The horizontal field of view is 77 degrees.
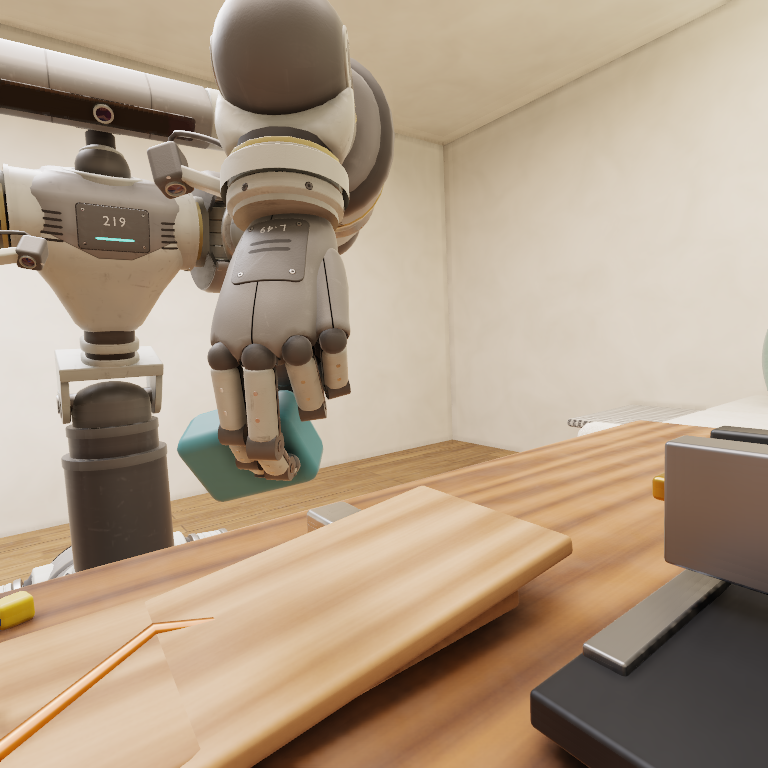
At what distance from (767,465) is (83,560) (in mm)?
918

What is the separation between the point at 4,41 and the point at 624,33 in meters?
3.365

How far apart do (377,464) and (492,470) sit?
10.473ft

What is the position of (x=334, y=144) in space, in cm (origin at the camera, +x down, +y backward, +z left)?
(-12.1, -24.5, 2.5)

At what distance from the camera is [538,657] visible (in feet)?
0.915

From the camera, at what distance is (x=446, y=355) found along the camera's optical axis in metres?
4.532

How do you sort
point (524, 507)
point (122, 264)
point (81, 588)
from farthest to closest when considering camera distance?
point (122, 264), point (524, 507), point (81, 588)

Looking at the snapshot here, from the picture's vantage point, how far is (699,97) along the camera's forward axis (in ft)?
9.056

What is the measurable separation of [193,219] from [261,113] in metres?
0.553

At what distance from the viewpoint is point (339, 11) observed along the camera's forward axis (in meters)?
2.549

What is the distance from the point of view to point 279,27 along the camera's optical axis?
0.737 ft

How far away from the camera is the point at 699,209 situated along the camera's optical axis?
9.218 ft

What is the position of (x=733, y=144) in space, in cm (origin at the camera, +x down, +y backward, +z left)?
(-131.0, -265.2, -191.2)

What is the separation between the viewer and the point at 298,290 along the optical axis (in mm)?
219

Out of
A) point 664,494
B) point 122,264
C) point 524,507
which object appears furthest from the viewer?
point 122,264

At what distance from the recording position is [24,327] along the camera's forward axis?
2638 millimetres

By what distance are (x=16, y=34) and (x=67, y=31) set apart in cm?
24.9

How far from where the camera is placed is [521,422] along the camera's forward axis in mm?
3963

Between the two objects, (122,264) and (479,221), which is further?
(479,221)

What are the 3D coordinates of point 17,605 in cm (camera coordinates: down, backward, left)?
(15.3, -33.5, 25.3)

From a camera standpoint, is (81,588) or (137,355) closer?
(81,588)

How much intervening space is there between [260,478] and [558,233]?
3722mm

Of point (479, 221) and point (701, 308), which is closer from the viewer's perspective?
point (701, 308)
